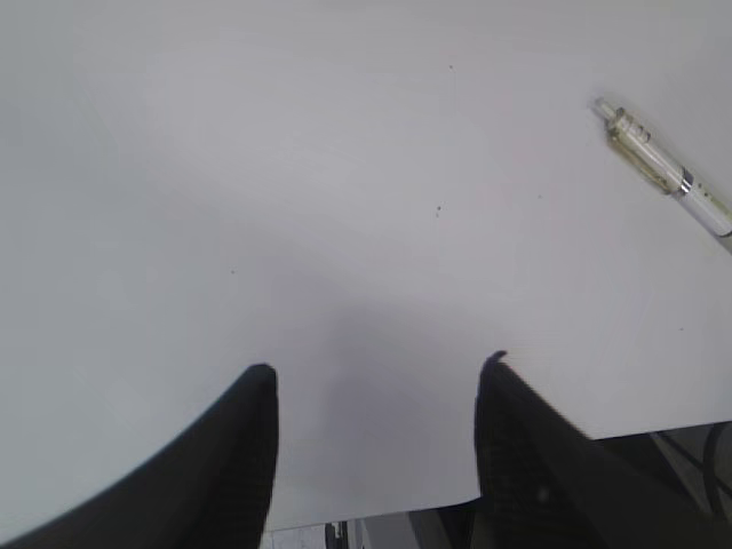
Q: How far back from the lens is the surface at column 239, row 423 in mm? Digits only.
A: 91
Q: Depth reading at the surface at column 532, row 200 in mm? Digits only.
A: 277
Q: How far would I have to move to get from the surface at column 532, row 200 to the surface at column 335, row 523 in a straight line in mm? Digits only.
A: 190
Q: Which is the far one, the surface at column 335, row 523 or the surface at column 126, row 17?
A: surface at column 335, row 523
Q: Give me the range from the camera to the surface at column 183, row 418. Measure in mm. Digits only.
A: 268
Q: Give the depth of the surface at column 124, row 79 relative to the camera. Measure in mm. Digits only.
A: 250
